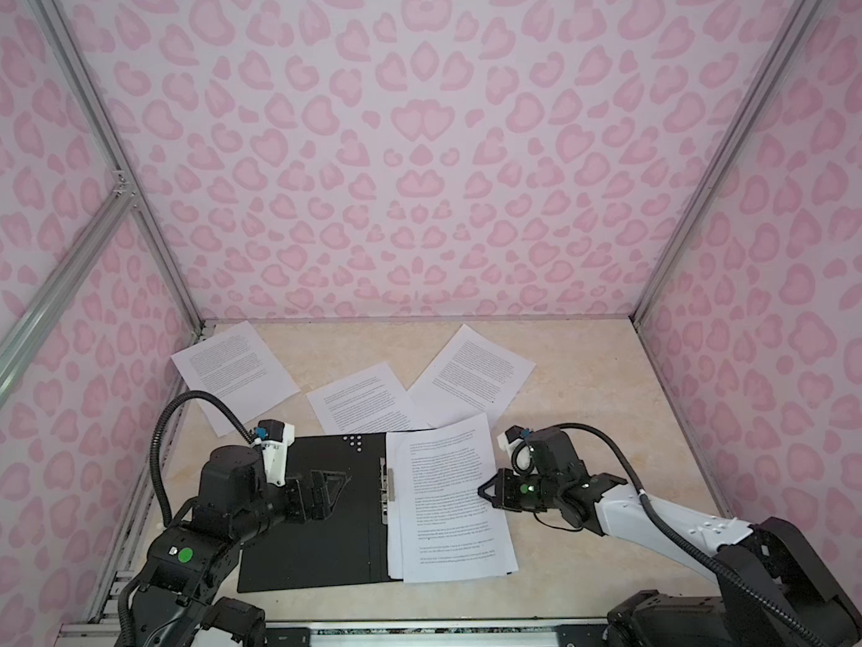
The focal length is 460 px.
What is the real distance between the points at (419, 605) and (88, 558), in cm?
61.0
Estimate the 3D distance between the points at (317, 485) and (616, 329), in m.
0.934
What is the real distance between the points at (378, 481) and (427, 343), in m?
0.399
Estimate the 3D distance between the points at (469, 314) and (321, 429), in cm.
52.5
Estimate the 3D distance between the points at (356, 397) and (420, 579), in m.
0.418
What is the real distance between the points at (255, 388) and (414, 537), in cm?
51.1
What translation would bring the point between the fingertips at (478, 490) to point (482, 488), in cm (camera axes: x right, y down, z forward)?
0.5, -0.7, -1.3
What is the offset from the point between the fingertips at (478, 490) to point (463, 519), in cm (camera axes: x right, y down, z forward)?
-2.9, 5.3, -0.4
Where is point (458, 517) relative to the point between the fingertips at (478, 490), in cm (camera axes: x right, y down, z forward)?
-3.9, 5.1, 0.0
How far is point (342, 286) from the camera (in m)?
1.191
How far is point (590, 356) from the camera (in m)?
1.163
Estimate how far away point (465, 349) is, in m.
1.168
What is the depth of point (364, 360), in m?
1.153
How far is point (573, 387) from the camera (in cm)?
109.7
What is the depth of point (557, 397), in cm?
107.8
